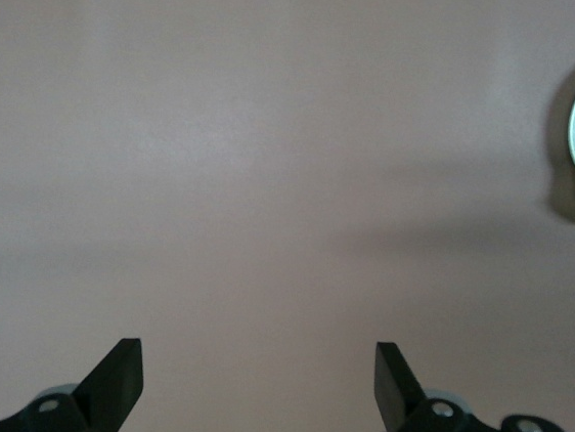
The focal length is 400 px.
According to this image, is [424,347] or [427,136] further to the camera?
[424,347]

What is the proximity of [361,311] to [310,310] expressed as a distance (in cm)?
7.0

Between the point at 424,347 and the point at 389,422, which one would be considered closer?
the point at 389,422

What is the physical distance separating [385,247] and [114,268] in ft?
1.244

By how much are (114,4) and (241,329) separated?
1.526ft

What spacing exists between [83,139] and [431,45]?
47.0 centimetres

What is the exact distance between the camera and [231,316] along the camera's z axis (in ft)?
1.834

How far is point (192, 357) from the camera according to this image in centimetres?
57.4

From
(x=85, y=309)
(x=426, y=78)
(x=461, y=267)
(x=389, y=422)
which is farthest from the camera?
(x=85, y=309)

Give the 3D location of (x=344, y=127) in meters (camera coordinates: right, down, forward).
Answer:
(0.072, -0.113, 0.505)

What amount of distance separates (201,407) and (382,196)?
0.405m

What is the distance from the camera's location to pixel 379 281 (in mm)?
534

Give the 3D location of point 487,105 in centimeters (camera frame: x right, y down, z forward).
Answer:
(24.7, -13.6, 48.7)

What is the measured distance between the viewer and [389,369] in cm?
13.0

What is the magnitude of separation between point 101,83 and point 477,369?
2.090 ft

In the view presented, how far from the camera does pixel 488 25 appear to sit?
0.472 metres

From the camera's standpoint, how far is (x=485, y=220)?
510 mm

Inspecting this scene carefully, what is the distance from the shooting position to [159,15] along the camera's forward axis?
50.1 centimetres

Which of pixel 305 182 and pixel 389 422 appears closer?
pixel 389 422

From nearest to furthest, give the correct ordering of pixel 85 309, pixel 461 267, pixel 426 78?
pixel 426 78 → pixel 461 267 → pixel 85 309

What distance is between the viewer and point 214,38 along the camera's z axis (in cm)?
50.0

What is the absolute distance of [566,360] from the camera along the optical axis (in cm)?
53.1

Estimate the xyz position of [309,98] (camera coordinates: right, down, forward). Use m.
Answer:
(0.028, -0.149, 0.503)
